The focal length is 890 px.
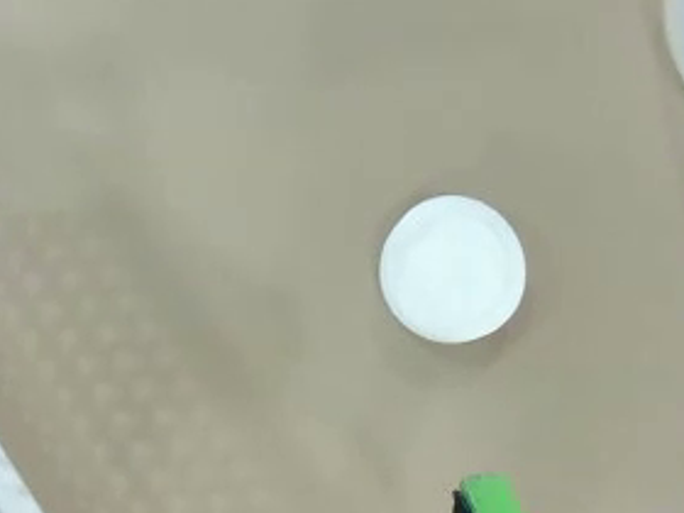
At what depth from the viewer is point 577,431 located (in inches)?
12.95

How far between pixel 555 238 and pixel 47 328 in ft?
0.65

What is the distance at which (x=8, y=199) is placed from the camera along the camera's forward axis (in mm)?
311

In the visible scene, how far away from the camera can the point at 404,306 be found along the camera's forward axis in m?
0.32

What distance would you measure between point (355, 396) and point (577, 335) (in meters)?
0.09

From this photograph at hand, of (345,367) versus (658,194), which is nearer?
(345,367)

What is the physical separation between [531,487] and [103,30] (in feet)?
0.79

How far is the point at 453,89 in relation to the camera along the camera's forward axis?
0.35 meters

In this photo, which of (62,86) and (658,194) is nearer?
(62,86)

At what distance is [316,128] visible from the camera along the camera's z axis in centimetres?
33.7

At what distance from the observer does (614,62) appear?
0.37 meters

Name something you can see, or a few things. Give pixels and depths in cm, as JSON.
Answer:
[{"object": "cap", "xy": [453, 267], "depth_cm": 32.6}]

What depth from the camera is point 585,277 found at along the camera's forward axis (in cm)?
34.3

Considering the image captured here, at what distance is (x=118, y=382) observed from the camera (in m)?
0.30

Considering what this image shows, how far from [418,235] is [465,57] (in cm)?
8.2

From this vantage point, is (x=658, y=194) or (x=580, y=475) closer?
(x=580, y=475)

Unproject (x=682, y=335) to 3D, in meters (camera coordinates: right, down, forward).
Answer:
(0.141, 0.032, 0.345)

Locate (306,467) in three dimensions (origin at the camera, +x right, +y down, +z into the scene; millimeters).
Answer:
(-12, 75, 309)
